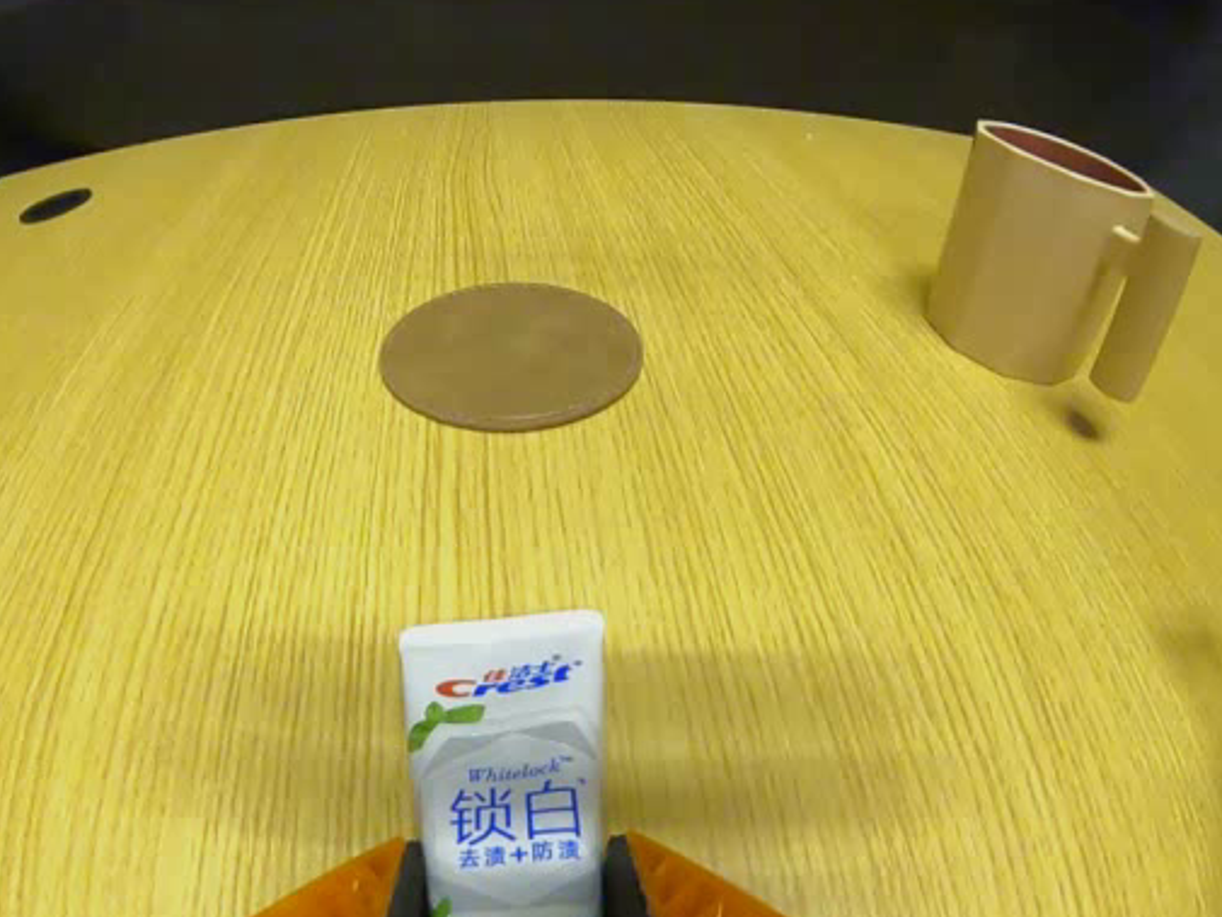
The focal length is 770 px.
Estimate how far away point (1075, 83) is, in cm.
42.0
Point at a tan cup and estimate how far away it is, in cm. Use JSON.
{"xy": [1063, 233], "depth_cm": 19.8}
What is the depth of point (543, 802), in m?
0.12
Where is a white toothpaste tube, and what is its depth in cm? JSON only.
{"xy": [502, 676], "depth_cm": 12.7}
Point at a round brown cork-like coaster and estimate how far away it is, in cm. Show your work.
Pixel: (514, 354)
Endpoints: (381, 356), (640, 356)
Size in the image = 640 − 381 = 259 px
True size ≈ 9.0 cm
Distance from the camera = focal length × true size ÷ size in the image = 770 × 9.0 ÷ 259 = 26.8 cm
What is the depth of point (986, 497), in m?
0.21
